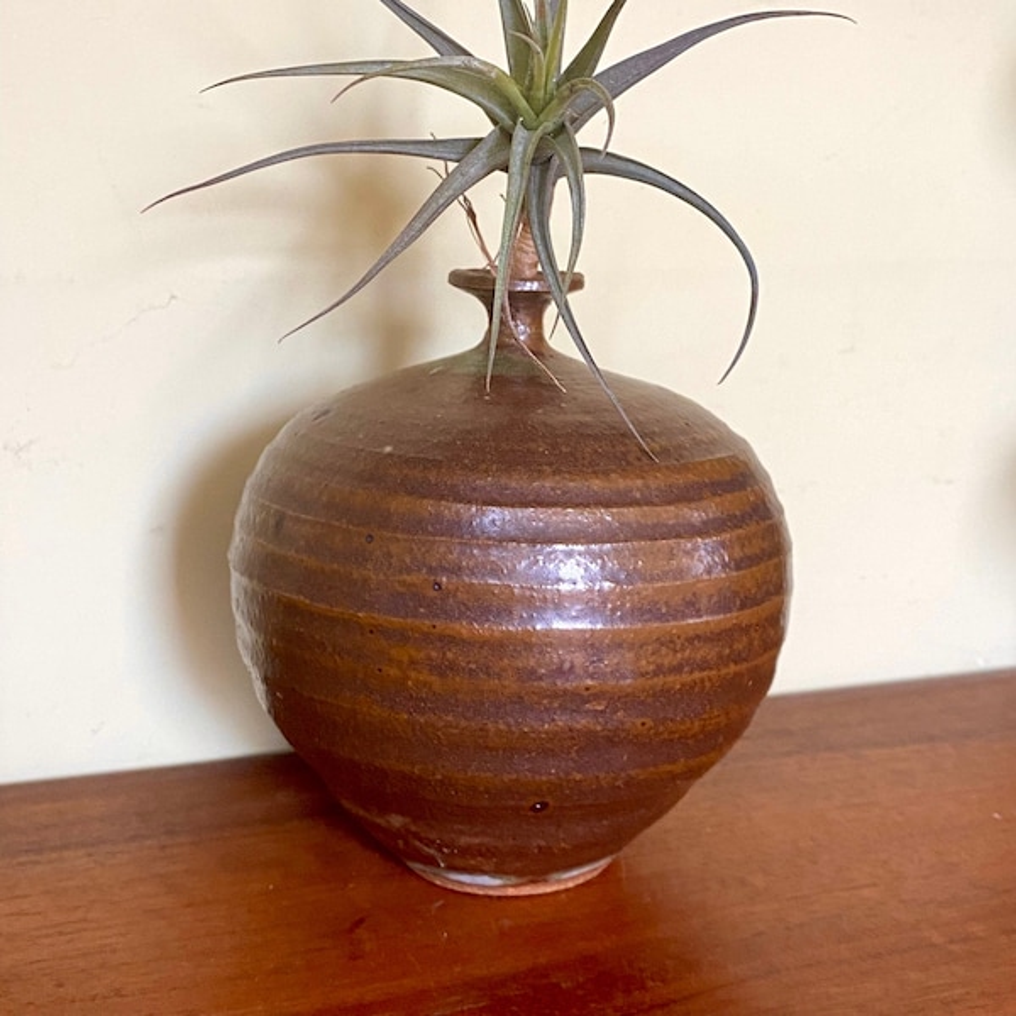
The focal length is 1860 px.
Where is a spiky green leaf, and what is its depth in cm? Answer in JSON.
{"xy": [347, 148], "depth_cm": 48.9}
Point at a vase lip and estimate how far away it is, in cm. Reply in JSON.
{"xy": [513, 283], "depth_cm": 51.1}
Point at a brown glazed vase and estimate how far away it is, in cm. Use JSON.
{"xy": [510, 607], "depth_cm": 46.3}
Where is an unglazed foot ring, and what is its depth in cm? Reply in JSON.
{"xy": [508, 881], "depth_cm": 52.3}
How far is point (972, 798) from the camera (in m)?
0.598
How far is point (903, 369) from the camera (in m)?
0.678
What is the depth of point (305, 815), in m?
0.575
